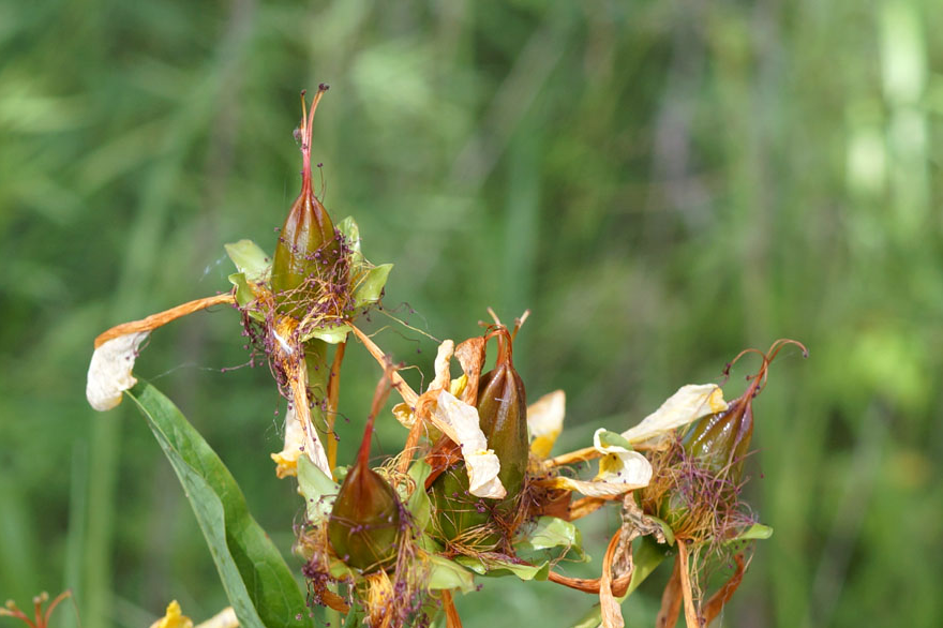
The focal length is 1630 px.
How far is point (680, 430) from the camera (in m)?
0.215
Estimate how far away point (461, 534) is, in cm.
19.5
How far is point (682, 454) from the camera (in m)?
0.212
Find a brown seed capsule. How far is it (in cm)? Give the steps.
Position in the image: (309, 241)
Endpoints: (303, 314), (322, 85)
Apparent span = sqrt((322 - 303)^2 + (314 - 85)^2) = 230 px
Real span: about 2.9 cm
Depth = focal length * real span / apparent span = 1630 * 2.9 / 230 = 20.6 cm
